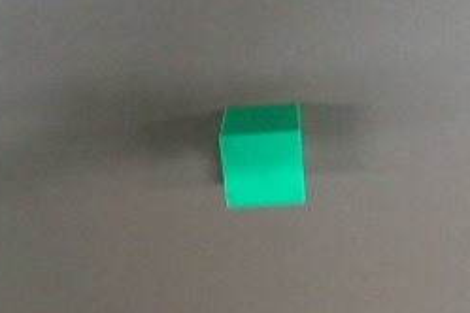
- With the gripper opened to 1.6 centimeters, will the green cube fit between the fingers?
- no
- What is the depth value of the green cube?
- 31.9 centimeters
